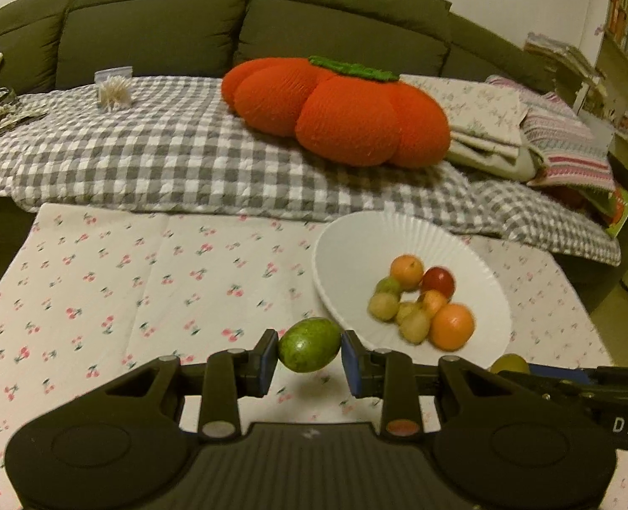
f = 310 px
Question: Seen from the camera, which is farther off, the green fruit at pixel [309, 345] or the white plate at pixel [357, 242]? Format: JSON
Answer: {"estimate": "white plate"}

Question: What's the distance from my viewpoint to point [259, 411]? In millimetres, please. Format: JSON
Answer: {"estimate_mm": 201}

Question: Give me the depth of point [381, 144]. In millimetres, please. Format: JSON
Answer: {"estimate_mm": 357}

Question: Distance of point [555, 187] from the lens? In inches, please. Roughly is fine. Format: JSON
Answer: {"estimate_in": 23}

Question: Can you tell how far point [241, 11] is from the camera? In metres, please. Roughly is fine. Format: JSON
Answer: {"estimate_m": 0.64}

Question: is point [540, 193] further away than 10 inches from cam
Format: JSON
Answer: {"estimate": true}

